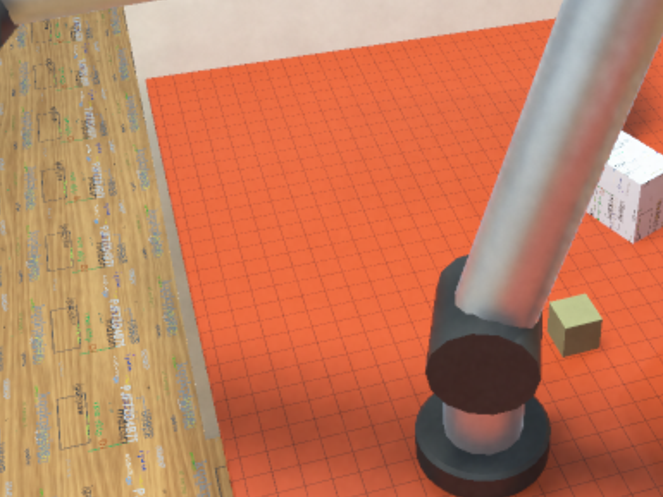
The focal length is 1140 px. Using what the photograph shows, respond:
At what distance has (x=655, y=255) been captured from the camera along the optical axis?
4.096 ft

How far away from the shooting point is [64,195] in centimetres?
265.7

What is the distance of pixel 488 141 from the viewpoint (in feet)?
4.721

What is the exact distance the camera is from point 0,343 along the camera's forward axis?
7.536 feet

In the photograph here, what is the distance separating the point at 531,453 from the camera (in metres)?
1.002

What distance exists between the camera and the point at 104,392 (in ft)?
7.135

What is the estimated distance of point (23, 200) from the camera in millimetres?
2651

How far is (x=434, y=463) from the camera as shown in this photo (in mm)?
1006

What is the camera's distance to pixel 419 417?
104.6 centimetres
